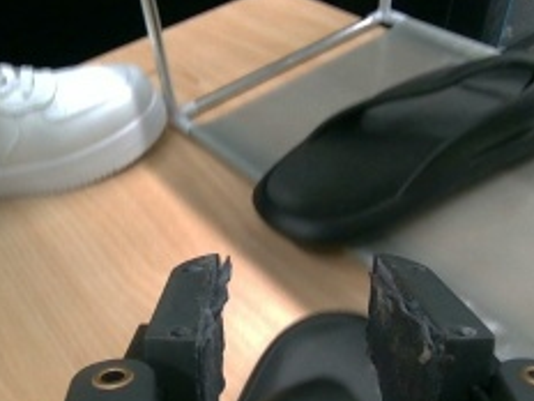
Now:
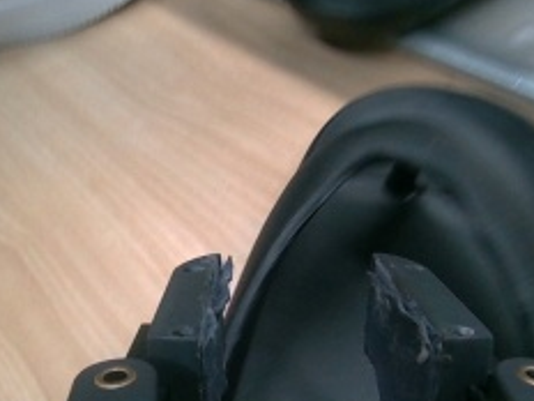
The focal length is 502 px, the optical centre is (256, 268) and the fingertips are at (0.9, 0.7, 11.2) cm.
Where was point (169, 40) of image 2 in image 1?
[156, 210]
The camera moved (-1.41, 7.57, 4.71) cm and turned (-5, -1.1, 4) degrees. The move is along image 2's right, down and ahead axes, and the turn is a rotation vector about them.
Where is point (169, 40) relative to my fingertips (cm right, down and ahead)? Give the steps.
Match in image 1: (156, 210)
Lens distortion: small
Without the rotation = (156, 210) rotated by (5, 1.1, -4) degrees = (159, 172)
Disparity in y = 172 - 40 = 132 px
Pixels from centre = 172 - 268 = -96 px
Depth = (focal length × move down - pixels from centre × move ahead) / disparity = (502 × 7.57 - (-96) × 4.71) / 132 = (3800.14 - (-452.16)) / 132 = 4252.3 / 132 = 32.2 cm
Right of the camera = (x - centre x) × depth / focal length = (169 - 256) × 32.2 / 502 = -5.6 cm
Down from the camera = (y - centre y) × depth / focal length = (40 - 268) × 32.2 / 502 = -14.6 cm
From the fingertips = (right, down, depth) - fingertips = (-5.6, -14.6, 32.2) - (0.9, 0.7, 11.2) = (-6.5, -15.3, 21.0) cm
Is that point where the fingertips would close? no
